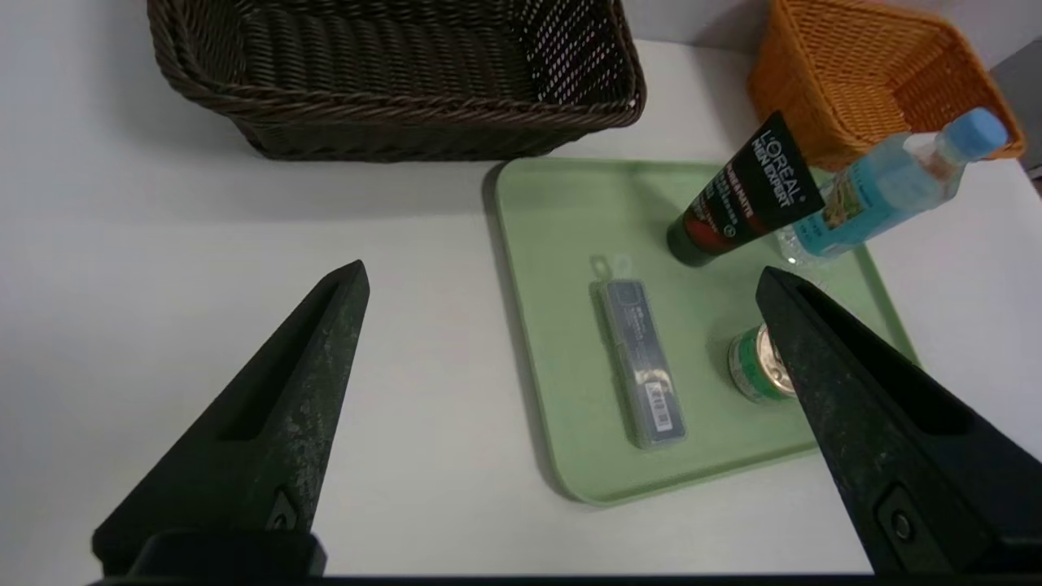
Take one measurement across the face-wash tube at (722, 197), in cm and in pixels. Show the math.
Real size ≈ 11.1 cm
Opposite edges: (674, 222), (802, 158)
Size in the image = √((802 - 674)² + (222 - 158)²) = 143 px
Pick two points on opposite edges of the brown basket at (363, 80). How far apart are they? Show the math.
Real size ≈ 28.9 cm
Opposite edges: (168, 80), (643, 80)
Size in the image = 643 - 168 = 475 px
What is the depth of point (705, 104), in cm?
54.8
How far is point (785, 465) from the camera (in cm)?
40.8
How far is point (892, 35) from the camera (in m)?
0.599
